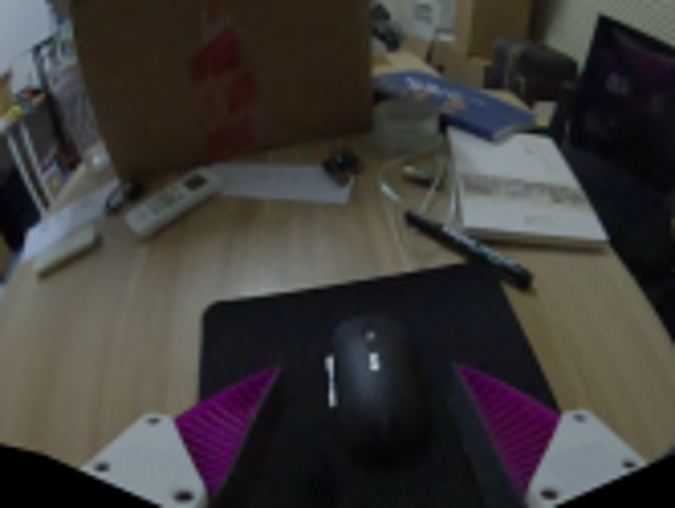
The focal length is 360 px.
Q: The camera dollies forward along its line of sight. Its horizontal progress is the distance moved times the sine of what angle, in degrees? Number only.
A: 45
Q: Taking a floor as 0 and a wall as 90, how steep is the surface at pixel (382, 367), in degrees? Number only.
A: 3
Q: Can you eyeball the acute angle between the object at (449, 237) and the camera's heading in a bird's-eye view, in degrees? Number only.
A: 41
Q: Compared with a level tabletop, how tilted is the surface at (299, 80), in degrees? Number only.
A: 89
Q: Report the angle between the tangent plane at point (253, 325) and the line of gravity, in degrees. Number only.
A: 87
